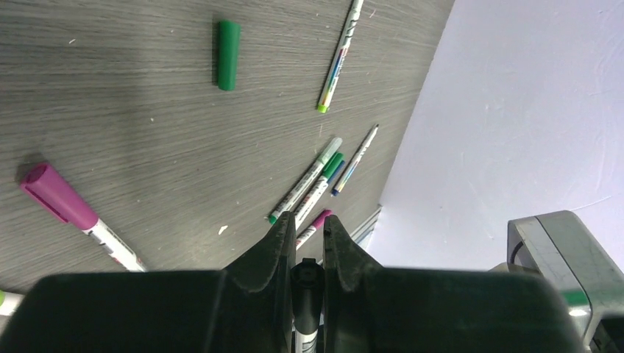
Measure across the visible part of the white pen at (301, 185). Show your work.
True span ≈ 13.3 cm
Opposite edges: (271, 223), (341, 138)
Span in the image = √((341 − 271)² + (223 − 138)²) = 110 px
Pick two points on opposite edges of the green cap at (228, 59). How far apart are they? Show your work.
True span ≈ 4.0 cm
Opposite edges: (227, 90), (230, 21)
Span in the image = √((230 − 227)² + (90 − 21)²) = 69 px
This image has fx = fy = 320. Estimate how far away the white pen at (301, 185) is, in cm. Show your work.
Distance from the camera = focal length × true span / span in the image = 320 × 13.3 / 110 = 38.7 cm
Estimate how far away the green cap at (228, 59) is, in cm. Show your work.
Distance from the camera = focal length × true span / span in the image = 320 × 4.0 / 69 = 18.6 cm
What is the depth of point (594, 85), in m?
0.52
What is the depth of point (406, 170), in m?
0.74
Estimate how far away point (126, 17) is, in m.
0.15
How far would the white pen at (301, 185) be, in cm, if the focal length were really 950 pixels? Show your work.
Distance from the camera = focal length × true span / span in the image = 950 × 13.3 / 110 = 114.9 cm
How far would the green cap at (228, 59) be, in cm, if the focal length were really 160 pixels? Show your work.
Distance from the camera = focal length × true span / span in the image = 160 × 4.0 / 69 = 9.3 cm
